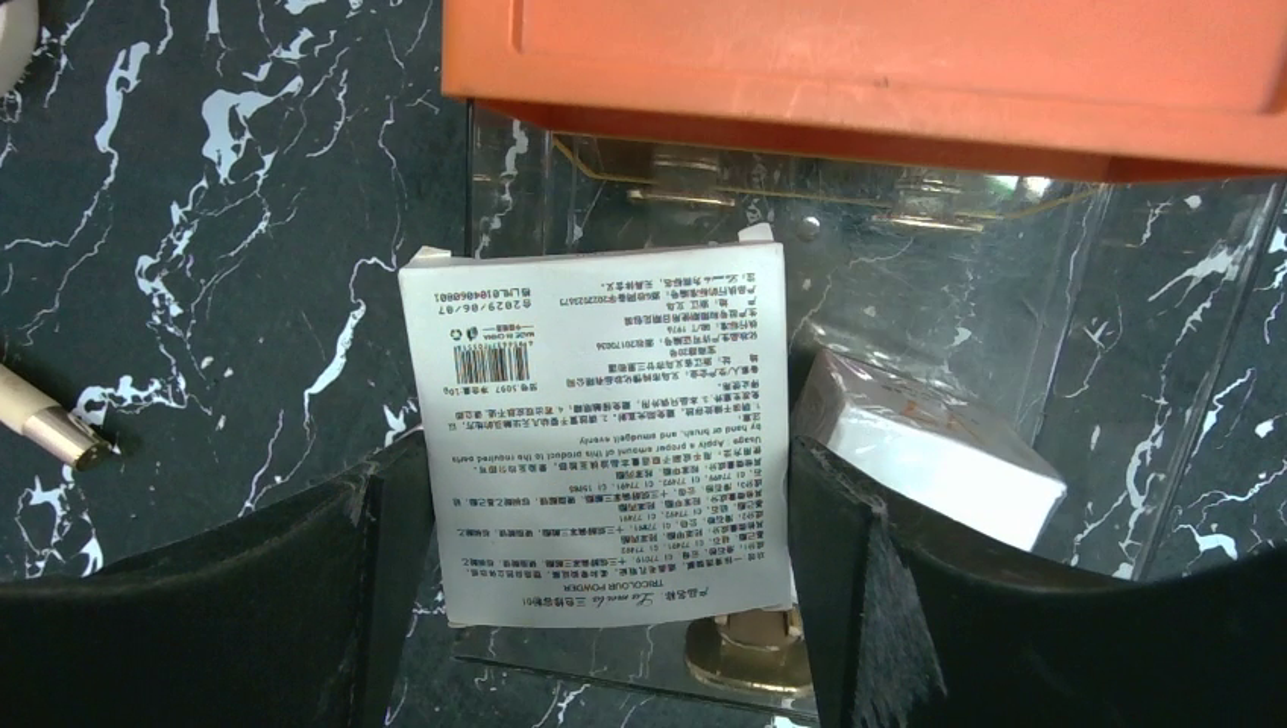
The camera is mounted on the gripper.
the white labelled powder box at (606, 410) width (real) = 7.3cm
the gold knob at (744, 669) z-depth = 17.3cm
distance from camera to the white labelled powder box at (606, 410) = 13.1cm
